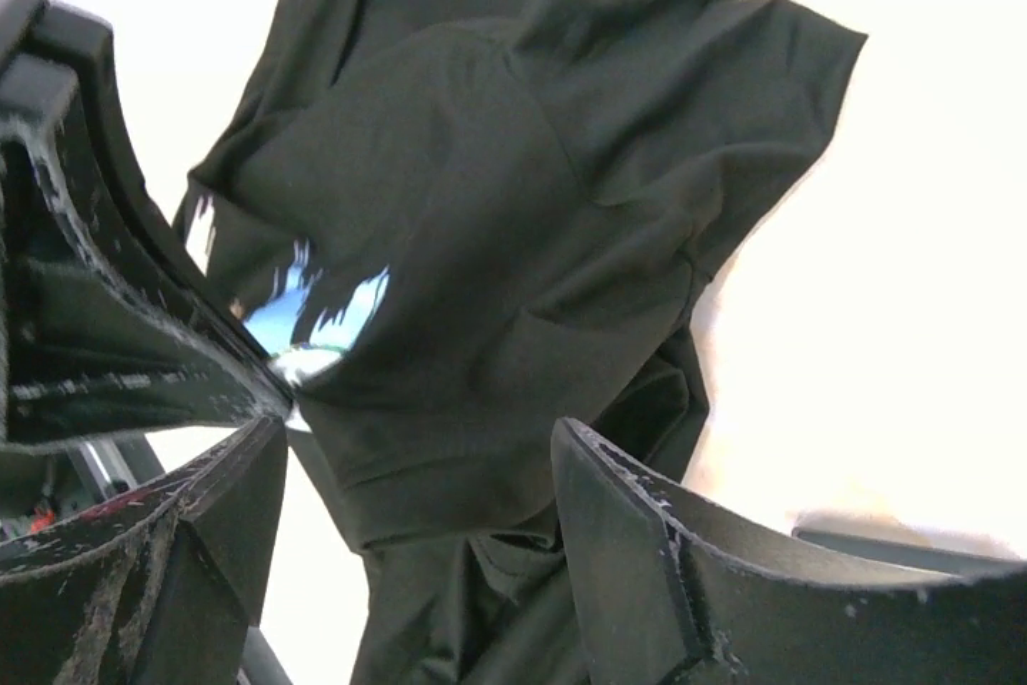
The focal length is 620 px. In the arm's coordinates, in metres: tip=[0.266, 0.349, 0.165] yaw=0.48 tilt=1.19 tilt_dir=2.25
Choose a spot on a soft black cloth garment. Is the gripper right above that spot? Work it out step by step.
Soft black cloth garment: at (566, 231)
Going straight down, the gripper lands at: (565, 474)
Offset right in the picture ≈ 0.020 m
Offset up in the picture ≈ 0.091 m
Picture right, in the arm's axes = (cos(yaw), sin(yaw)) = (cos(0.48), sin(0.48)) = (0.887, 0.462)
Picture up, in the arm's axes = (-sin(yaw), cos(yaw)) = (-0.462, 0.887)
Move = offset right × picture right + offset up × picture up = 0.020 × (0.887, 0.462) + 0.091 × (-0.462, 0.887) = (-0.024, 0.090) m
Target = tip + move = (0.266, 0.349) + (-0.024, 0.090) = (0.242, 0.439) m
Distance to move = √((-0.024)² + 0.090²) = 0.093 m
Lined up (within 0.02 m)? 0.093 ≥ 0.02, so no
